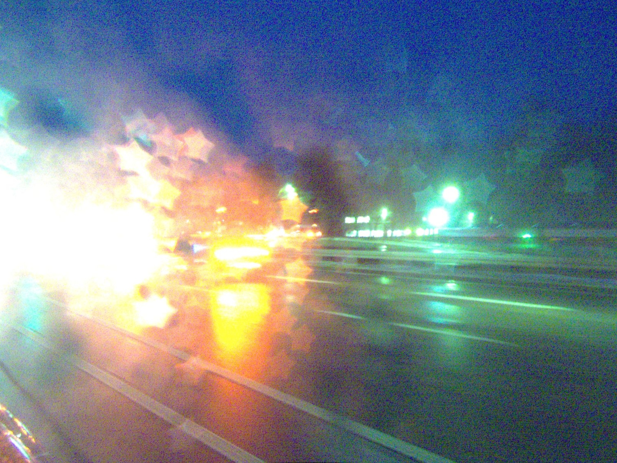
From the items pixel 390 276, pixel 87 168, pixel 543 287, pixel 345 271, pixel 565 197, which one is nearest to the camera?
pixel 543 287

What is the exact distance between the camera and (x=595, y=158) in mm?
34899

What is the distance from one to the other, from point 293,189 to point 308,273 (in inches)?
2066

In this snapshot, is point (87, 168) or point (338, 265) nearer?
point (338, 265)

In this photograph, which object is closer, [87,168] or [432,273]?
[432,273]

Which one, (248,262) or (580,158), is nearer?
(248,262)

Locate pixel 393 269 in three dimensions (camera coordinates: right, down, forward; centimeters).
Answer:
(334, 144, 1513)

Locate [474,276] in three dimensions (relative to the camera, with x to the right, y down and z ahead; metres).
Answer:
(5.42, 1.43, 12.45)

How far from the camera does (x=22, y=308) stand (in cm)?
825

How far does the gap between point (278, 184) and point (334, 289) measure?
3497cm

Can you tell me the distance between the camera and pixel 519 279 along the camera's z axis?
11489 millimetres

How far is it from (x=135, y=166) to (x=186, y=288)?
28700 millimetres

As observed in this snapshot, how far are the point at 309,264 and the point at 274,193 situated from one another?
1049 inches

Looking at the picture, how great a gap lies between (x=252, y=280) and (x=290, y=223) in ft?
103

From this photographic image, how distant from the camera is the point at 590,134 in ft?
114

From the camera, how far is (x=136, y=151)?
3580cm

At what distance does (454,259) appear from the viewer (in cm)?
1294

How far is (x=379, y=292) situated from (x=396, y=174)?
44458 mm

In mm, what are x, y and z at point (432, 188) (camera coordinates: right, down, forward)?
(17916, -6082, 55087)

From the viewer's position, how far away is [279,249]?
19345 millimetres

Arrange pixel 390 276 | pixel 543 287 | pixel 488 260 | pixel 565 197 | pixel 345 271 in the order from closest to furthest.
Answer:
pixel 543 287, pixel 488 260, pixel 390 276, pixel 345 271, pixel 565 197

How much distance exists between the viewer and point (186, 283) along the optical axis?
12464mm

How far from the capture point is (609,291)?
32.2 feet
